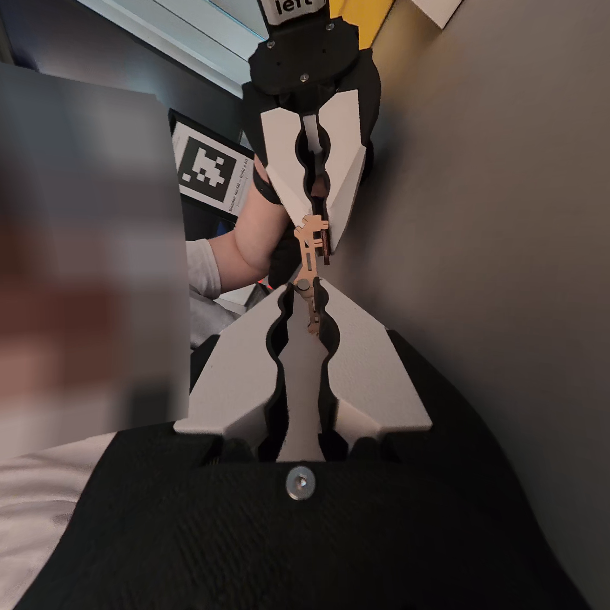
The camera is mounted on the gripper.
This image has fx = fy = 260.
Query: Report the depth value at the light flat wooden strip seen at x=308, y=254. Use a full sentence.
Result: From where the picture was taken, the light flat wooden strip seen at x=308, y=254 is about 0.158 m away.
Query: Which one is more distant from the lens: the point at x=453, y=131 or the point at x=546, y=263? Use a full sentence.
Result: Given the point at x=453, y=131 and the point at x=546, y=263, the farther one from the lens is the point at x=453, y=131.
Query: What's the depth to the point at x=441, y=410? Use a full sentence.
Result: Along the camera's viewing axis, the point at x=441, y=410 is 0.068 m out.
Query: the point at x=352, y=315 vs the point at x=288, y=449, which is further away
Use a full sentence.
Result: Of the two, the point at x=352, y=315 and the point at x=288, y=449, the farther is the point at x=288, y=449.
